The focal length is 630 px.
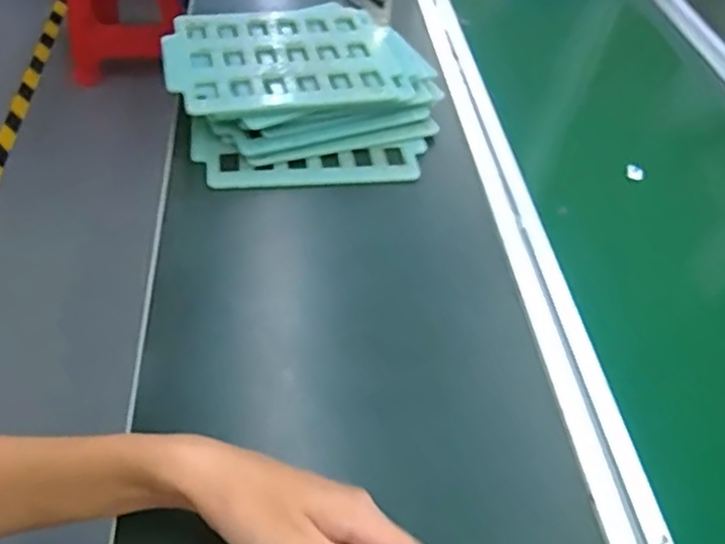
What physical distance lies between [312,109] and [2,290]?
1267mm

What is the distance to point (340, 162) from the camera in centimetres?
62.0

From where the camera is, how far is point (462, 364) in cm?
60.6

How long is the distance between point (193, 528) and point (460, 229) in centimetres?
36.1

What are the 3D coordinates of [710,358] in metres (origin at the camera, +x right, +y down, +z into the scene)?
(0.620, 0.156, 1.140)

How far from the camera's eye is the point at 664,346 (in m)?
1.20

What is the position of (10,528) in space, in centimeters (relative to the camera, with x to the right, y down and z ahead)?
(-20.4, 14.9, 35.3)

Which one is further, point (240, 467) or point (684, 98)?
point (684, 98)

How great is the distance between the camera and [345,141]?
618 mm

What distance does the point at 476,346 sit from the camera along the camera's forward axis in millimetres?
602

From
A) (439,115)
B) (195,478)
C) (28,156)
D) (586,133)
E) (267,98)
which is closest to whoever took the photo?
(195,478)

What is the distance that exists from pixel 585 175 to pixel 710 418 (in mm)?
557

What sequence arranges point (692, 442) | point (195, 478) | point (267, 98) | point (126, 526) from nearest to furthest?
point (195, 478) → point (126, 526) → point (267, 98) → point (692, 442)

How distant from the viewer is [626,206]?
1318mm

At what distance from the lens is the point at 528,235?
572 mm

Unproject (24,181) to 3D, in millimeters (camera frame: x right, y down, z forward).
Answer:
(-925, -247, 1714)

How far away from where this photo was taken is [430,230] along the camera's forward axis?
61.3cm

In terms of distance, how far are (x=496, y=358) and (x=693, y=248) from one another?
81.5 cm

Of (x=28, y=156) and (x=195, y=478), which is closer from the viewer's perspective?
(x=195, y=478)

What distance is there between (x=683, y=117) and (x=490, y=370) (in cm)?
91.4

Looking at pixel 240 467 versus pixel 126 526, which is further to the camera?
pixel 126 526

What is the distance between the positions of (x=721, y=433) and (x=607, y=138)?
0.63 m

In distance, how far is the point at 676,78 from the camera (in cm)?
125.7
